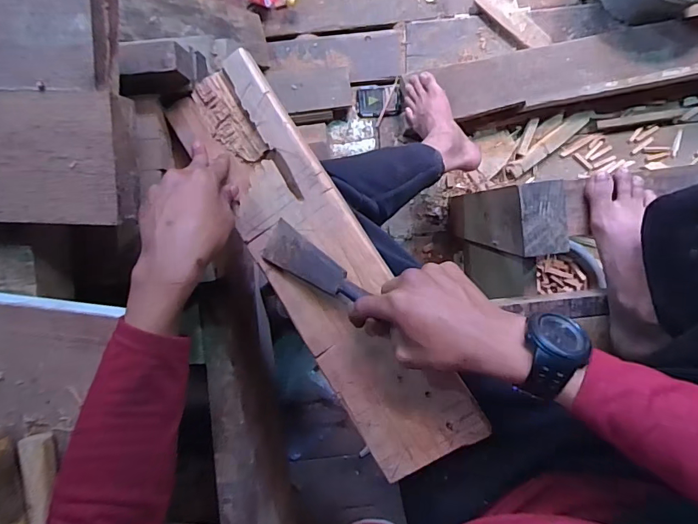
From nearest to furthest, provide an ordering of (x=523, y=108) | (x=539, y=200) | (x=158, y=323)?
(x=158, y=323) → (x=539, y=200) → (x=523, y=108)

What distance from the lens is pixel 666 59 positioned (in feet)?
2.946

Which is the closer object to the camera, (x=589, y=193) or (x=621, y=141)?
(x=589, y=193)

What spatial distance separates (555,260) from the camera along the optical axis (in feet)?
3.052

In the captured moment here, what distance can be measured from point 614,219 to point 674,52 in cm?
61.4

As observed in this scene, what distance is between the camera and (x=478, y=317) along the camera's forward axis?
361 mm

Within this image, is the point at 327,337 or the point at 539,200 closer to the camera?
the point at 327,337

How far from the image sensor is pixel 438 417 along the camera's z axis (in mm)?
440

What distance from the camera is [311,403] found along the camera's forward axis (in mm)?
1110

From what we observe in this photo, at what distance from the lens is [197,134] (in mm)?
492

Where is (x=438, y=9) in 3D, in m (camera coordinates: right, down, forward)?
(0.205, -0.576, 0.988)

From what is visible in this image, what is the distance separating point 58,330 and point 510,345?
15.72 inches

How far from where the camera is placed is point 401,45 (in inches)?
39.27

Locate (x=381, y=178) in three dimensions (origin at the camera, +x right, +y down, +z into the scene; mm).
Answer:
(46, -120, 627)

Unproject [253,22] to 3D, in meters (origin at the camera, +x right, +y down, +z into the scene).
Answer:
(-0.205, -0.515, 0.936)

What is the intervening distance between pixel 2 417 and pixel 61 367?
7.8 cm

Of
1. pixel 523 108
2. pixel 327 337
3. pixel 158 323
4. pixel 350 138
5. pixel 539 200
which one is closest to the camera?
pixel 158 323

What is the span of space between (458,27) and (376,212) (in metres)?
0.667

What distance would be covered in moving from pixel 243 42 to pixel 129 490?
33.23 inches

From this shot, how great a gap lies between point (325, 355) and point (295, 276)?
89mm

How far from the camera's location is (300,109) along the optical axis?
3.232 ft

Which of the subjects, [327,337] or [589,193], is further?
[589,193]

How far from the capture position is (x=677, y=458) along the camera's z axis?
29.9 cm
